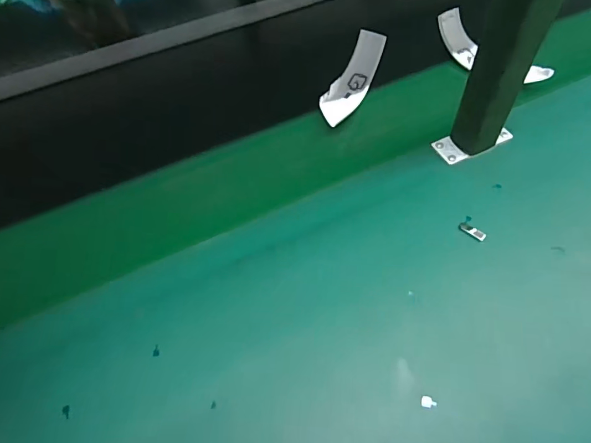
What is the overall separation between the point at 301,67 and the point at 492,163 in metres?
0.652

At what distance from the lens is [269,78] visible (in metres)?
1.007

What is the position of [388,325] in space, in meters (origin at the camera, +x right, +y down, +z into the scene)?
(0.090, 0.100, 0.386)

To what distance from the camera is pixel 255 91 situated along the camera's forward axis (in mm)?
1010

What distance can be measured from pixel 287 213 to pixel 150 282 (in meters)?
0.161

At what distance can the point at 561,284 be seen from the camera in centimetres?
39.7

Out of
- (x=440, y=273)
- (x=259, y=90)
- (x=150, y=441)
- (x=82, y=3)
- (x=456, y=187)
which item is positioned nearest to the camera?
(x=150, y=441)

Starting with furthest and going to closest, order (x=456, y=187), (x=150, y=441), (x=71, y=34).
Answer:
(x=71, y=34), (x=456, y=187), (x=150, y=441)

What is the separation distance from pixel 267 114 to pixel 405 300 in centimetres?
76.7

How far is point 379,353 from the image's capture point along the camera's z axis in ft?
1.237

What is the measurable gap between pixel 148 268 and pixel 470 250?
1.122 feet

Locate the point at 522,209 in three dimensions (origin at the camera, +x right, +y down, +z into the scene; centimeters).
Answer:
(26.3, -1.4, 45.2)

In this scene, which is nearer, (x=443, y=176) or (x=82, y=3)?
(x=443, y=176)

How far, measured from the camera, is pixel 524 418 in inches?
13.56

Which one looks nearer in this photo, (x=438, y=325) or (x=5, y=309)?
(x=438, y=325)

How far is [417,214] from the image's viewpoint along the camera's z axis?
44.6cm

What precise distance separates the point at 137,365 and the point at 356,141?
0.361 meters

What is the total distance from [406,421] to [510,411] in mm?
92

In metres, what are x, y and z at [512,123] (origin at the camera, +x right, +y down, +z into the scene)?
(0.289, -0.131, 0.517)

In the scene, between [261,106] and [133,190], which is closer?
[133,190]

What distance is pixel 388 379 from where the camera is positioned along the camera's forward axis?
366mm

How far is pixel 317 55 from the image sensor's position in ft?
3.270

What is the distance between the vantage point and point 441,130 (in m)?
0.519
